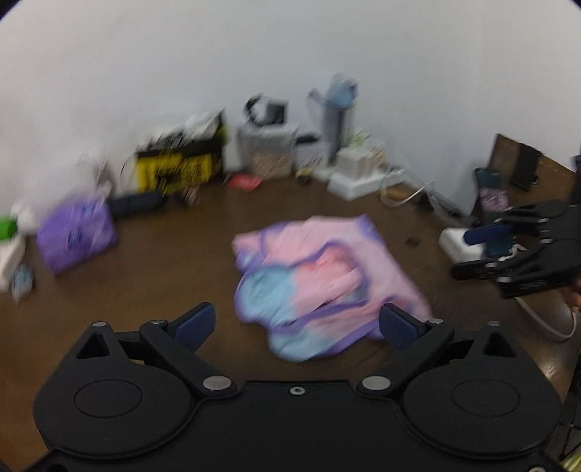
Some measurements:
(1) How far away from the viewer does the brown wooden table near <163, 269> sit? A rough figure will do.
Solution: 31 centimeters
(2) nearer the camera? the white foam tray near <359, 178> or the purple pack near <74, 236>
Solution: the purple pack
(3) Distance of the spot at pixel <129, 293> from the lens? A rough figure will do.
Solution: 27 centimeters
